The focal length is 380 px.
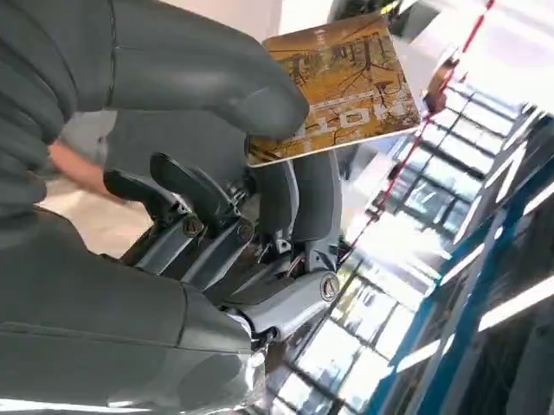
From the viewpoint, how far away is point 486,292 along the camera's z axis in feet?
12.026

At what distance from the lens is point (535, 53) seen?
2937 mm

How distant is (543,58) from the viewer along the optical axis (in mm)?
2928

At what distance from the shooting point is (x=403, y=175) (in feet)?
18.901

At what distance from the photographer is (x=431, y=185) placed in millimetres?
5545
